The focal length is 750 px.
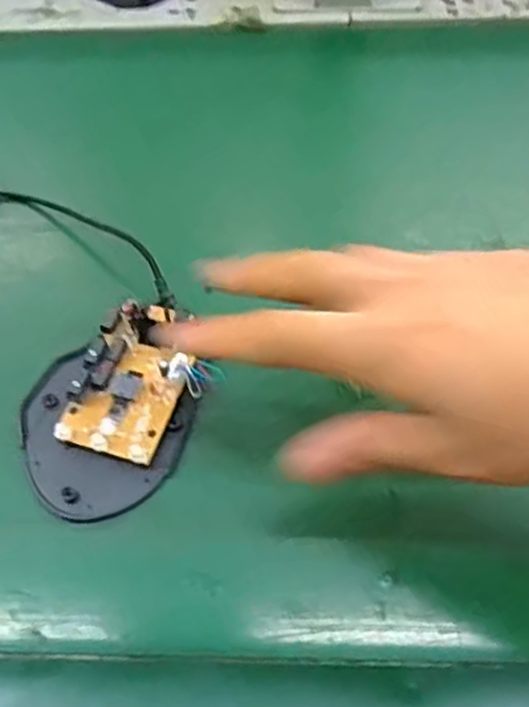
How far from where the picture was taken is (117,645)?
0.28 m

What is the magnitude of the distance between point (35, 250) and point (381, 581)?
0.25 meters

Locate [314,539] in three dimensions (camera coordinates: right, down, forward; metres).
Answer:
(0.021, 0.076, 0.307)

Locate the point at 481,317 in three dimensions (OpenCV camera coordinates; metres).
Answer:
(0.064, -0.010, 0.224)

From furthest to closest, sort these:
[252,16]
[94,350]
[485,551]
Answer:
[252,16] → [94,350] → [485,551]

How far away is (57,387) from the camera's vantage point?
13.19 inches

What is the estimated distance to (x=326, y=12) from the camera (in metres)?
0.50

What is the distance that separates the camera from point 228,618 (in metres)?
0.29

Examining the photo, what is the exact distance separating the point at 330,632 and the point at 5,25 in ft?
1.44

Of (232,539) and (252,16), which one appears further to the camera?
(252,16)

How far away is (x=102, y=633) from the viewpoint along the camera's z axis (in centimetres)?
28.7

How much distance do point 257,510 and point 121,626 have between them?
7.1 centimetres

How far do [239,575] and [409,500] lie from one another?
75 mm

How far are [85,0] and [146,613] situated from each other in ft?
1.35

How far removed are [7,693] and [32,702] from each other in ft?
0.03

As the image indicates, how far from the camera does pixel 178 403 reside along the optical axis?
329mm

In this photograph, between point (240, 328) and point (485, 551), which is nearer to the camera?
point (240, 328)

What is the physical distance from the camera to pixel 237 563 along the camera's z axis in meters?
0.30

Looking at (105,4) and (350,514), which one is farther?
(105,4)

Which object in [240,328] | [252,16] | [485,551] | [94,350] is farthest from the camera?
[252,16]

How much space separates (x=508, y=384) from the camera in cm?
21.6

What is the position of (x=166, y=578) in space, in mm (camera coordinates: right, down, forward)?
(-39, 90, 298)

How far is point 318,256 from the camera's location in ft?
0.90
